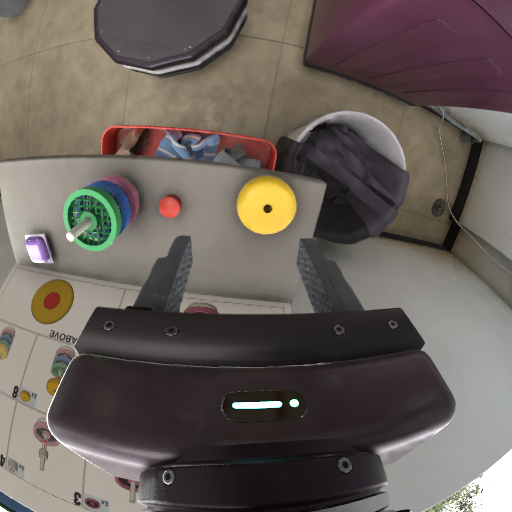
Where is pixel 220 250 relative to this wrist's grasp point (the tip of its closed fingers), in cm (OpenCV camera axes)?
(-3.3, -0.2, 11.4)

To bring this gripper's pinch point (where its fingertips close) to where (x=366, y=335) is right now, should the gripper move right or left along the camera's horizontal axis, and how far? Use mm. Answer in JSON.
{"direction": "right", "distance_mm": 41}

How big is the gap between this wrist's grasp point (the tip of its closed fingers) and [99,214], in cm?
13.2

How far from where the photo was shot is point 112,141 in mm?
523

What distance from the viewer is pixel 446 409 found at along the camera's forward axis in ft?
0.14

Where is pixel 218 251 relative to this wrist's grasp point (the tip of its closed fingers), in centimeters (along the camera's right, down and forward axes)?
(-3.5, -0.1, 11.5)

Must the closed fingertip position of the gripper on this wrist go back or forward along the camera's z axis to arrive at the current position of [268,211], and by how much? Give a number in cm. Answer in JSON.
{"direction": "forward", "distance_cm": 7.7}

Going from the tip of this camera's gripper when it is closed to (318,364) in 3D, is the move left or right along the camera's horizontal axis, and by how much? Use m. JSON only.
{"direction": "right", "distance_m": 0.024}

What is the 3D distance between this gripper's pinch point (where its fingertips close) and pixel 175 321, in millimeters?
97

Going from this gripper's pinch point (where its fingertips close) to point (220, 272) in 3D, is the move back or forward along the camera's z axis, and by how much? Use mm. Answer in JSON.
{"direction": "forward", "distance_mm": 128}

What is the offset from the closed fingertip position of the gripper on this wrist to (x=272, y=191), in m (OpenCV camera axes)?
(0.022, -0.056, 0.063)

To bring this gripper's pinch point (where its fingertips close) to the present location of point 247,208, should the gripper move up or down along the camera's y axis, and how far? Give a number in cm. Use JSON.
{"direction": "up", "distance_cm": 4.1}

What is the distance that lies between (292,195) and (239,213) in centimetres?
5.3

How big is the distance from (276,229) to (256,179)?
0.05 meters

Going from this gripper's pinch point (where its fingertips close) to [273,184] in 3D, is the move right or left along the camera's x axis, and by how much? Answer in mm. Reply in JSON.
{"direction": "right", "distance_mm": 23}

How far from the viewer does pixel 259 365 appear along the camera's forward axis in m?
0.06

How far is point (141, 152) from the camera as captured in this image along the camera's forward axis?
0.57 m

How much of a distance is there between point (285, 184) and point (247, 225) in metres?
0.05

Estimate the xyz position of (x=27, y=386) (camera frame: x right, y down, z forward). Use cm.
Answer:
(-25.1, 14.3, 16.6)

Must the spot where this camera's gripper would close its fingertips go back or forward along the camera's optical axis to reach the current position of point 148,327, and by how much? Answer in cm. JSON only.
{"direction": "back", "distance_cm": 9.5}
